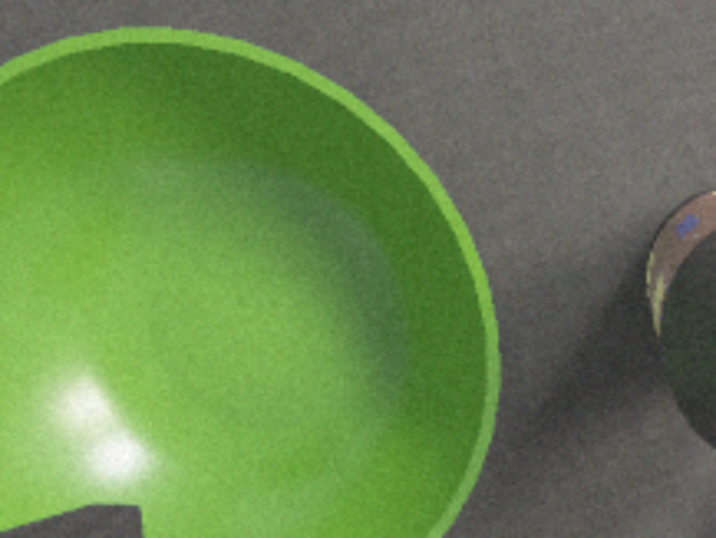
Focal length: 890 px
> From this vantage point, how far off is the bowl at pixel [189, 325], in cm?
That's 28.0 cm.
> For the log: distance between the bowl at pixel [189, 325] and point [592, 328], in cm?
About 11.5 cm apart.
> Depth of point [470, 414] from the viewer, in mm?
228 mm.
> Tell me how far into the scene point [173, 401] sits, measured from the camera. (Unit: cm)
Looks like 28.4 cm.
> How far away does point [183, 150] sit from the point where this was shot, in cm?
26.3 cm or so.
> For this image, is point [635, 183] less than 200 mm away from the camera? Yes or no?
No
